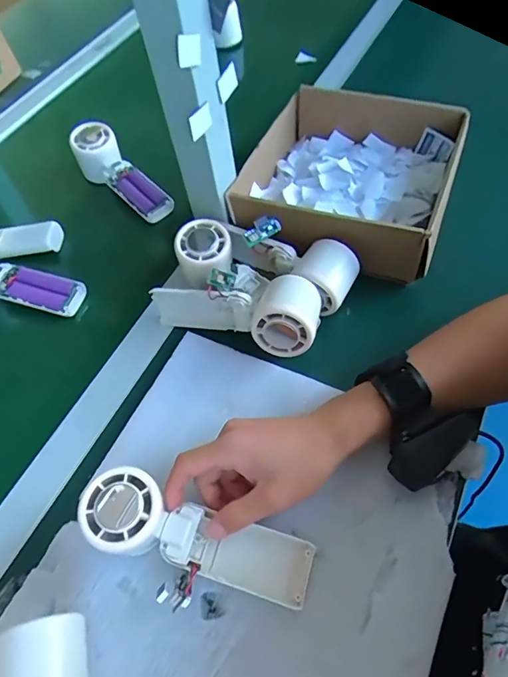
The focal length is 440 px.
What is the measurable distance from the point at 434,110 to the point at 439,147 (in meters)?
0.041

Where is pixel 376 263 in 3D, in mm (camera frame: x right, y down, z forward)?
(125, -76, 451)

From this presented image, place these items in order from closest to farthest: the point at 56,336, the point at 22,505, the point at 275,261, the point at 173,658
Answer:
the point at 173,658
the point at 22,505
the point at 275,261
the point at 56,336

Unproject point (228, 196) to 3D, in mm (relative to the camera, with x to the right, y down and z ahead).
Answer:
(-26, -145, 454)

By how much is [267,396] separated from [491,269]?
629mm

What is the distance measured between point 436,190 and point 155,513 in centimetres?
43.5

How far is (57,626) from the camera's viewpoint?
0.287 metres

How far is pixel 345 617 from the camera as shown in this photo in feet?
1.000

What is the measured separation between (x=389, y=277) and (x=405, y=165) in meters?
0.155

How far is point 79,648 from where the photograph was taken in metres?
0.288

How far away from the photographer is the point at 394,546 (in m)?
0.324

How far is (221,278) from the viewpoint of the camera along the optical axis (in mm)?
401

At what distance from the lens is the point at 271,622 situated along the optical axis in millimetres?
307

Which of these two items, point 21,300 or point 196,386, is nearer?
point 196,386

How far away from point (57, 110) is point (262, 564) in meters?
0.880

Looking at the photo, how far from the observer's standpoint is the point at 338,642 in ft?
0.975

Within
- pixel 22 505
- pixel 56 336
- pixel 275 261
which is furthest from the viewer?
pixel 56 336

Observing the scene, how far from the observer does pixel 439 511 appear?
0.335m

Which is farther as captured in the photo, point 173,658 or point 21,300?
point 21,300

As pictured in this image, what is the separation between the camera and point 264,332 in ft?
1.286

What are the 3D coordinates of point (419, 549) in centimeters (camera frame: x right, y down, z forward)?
(12.0, 15.3, 32.1)

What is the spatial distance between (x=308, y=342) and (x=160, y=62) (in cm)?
25.3

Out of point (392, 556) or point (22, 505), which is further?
point (22, 505)
